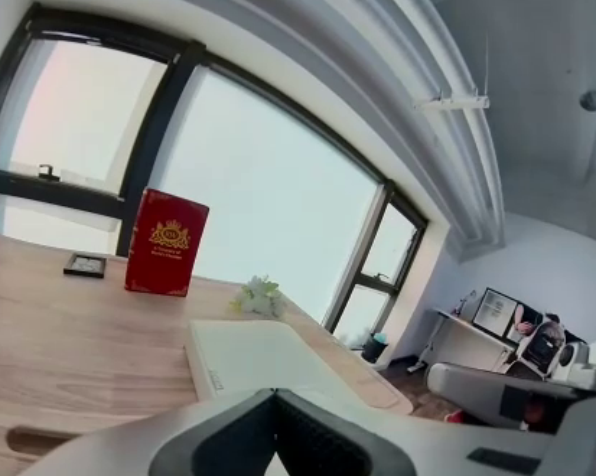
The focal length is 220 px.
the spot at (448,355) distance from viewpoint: 237.2 cm
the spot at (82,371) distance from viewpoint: 17.9 cm
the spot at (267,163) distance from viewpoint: 129.6 cm
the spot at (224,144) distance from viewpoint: 113.2 cm
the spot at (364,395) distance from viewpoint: 39.6 cm
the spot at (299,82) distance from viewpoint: 107.0 cm
